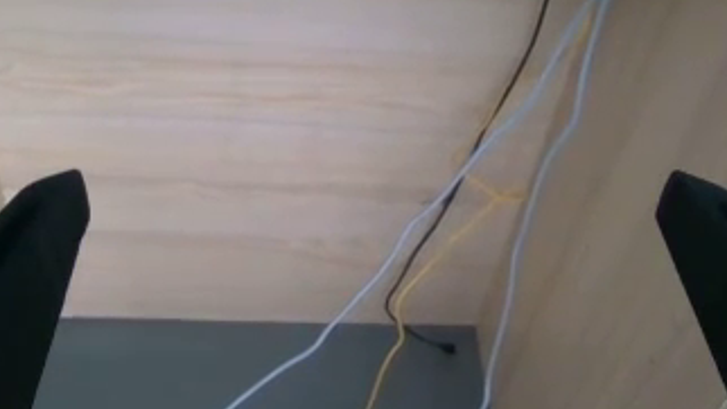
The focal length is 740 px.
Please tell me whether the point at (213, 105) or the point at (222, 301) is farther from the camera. point at (222, 301)
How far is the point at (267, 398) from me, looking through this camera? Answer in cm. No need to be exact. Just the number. 124
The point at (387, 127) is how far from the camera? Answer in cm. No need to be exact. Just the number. 105
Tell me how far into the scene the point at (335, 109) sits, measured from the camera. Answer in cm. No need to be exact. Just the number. 102
